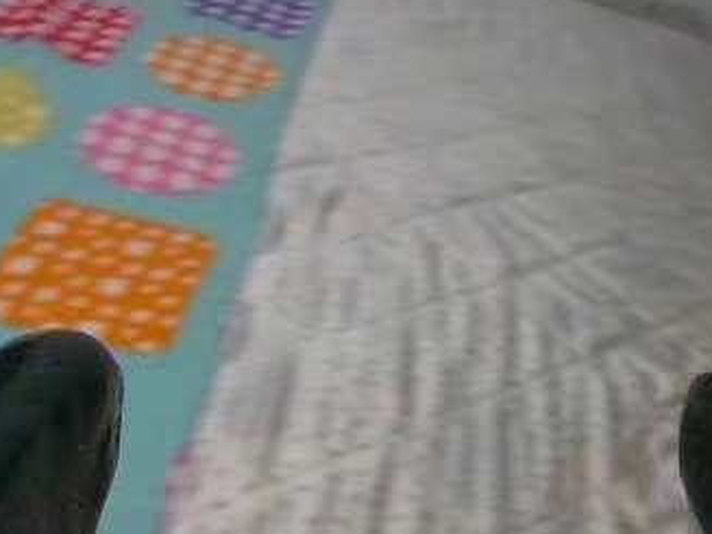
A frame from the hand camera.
(1) The spot at [166, 201] and the spot at [486, 493]: distance in inches? Digits only.
Solution: 12.9
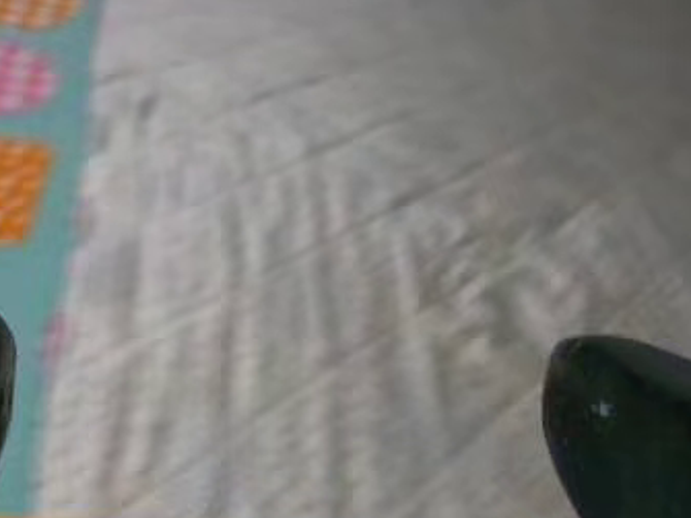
(2) The spot at [273, 376] and the spot at [322, 48]: distance in inches? Digits only.
Solution: 20.5
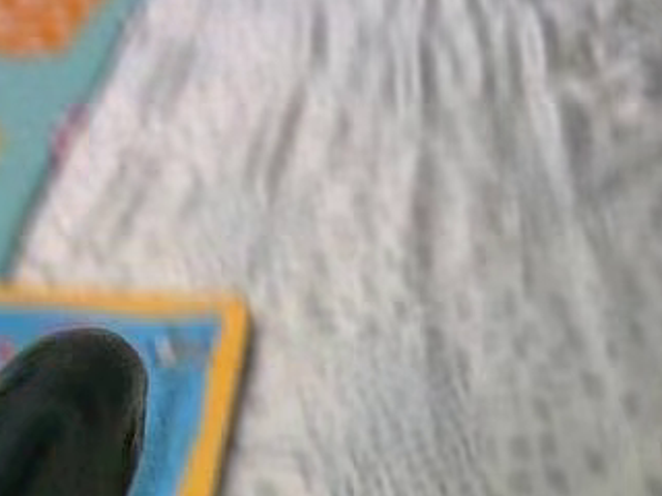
(3) The spot at [505, 197] and the spot at [156, 263]: distance in inches? Digits only.
Solution: 6.4
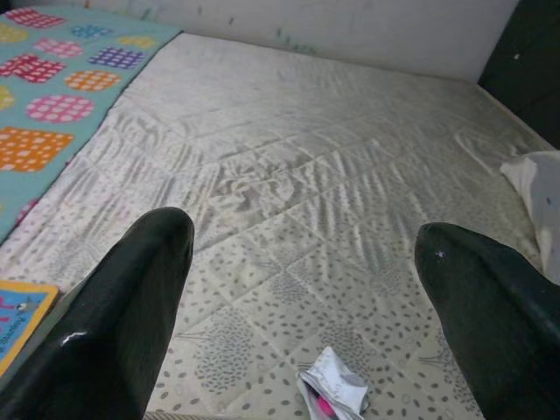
(4) The spot at [131, 111] and the spot at [464, 325]: distance in inches? Digits only.
Solution: 33.7
